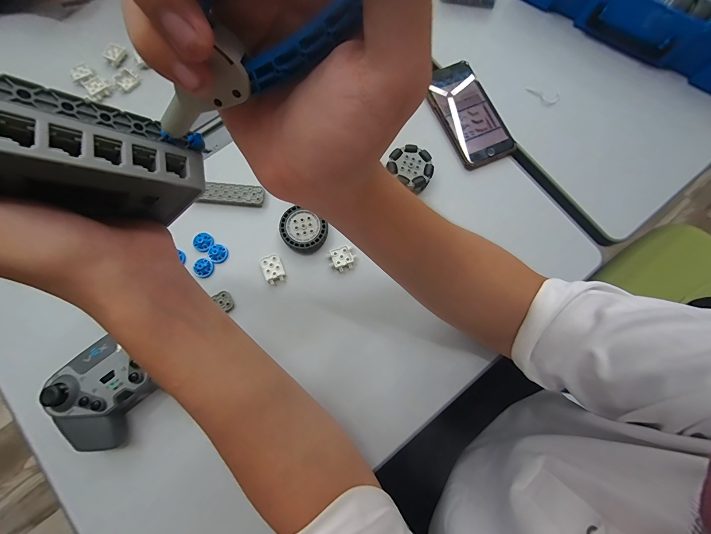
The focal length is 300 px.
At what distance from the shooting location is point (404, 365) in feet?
1.22

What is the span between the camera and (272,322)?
37.3 centimetres

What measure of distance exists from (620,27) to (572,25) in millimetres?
64

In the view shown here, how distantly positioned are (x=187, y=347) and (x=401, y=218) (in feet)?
0.51

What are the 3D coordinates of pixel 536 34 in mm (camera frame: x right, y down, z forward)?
(289, -370, 480)

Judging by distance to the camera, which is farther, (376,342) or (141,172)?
(376,342)

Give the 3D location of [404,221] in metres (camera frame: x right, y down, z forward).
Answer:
(0.031, -0.029, 0.189)

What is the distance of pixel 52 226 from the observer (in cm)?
13.7

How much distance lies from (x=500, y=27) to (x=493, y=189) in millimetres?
280

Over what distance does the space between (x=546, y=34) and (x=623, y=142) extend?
0.21 m

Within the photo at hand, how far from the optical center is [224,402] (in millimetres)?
203

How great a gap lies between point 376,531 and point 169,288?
0.790 ft

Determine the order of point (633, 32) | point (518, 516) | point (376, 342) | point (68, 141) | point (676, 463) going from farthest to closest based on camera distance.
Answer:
1. point (633, 32)
2. point (376, 342)
3. point (518, 516)
4. point (676, 463)
5. point (68, 141)

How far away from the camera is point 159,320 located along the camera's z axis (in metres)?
0.17

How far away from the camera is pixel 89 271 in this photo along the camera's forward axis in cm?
14.7

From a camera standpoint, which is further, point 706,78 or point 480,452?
point 706,78

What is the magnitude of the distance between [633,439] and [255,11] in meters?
0.36

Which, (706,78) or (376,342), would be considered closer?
(376,342)

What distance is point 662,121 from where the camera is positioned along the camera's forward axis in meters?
0.44

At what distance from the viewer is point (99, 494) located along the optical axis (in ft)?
1.14

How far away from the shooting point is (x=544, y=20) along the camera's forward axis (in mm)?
482

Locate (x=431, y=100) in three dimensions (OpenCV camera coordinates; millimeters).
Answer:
(111, -245, 444)

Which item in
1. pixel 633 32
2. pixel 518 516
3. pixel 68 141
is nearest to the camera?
pixel 68 141
